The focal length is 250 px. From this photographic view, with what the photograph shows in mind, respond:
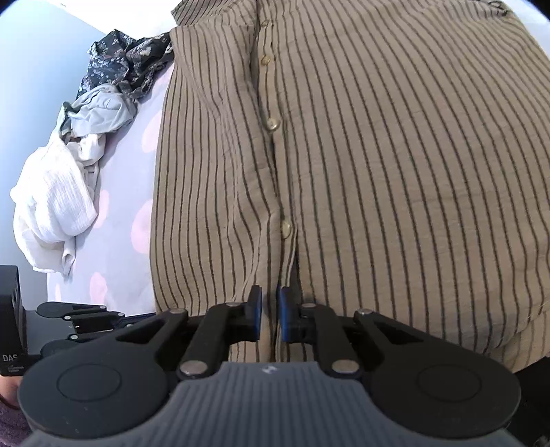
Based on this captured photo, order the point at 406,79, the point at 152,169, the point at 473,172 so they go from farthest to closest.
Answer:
the point at 152,169, the point at 406,79, the point at 473,172

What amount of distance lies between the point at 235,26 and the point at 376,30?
188 mm

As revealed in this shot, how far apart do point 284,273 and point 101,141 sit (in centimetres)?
44.9

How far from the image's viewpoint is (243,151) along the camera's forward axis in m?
0.198

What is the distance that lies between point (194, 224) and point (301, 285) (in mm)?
122

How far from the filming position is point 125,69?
1.301 feet

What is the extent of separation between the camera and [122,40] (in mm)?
388

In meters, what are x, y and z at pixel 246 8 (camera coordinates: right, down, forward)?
(-0.032, -0.319, 0.274)

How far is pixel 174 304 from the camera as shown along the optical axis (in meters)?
0.232

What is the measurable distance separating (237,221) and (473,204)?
0.566 feet

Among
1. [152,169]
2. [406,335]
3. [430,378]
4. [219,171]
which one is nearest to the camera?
[430,378]

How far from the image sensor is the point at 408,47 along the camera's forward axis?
15.6 cm

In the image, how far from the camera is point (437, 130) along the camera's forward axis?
14.0 cm

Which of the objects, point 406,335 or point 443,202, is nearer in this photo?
point 406,335

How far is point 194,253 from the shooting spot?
0.226 meters

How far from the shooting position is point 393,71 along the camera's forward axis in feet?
0.531

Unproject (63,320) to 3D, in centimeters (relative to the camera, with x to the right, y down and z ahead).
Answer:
(-21.8, 10.3, 18.9)

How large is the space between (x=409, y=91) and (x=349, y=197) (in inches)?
3.89

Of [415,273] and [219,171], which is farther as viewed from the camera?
[219,171]

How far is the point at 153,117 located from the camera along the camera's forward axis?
13.89 inches

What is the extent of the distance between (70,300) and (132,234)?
1.081 feet

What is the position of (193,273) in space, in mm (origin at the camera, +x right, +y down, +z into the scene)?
(-69, 46, 223)

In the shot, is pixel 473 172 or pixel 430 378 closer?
pixel 430 378
